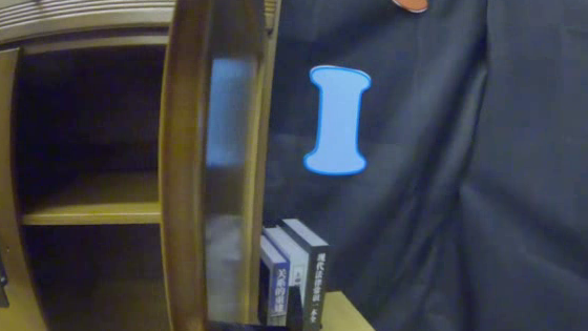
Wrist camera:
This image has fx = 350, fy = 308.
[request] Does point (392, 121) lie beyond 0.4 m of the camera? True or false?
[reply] true
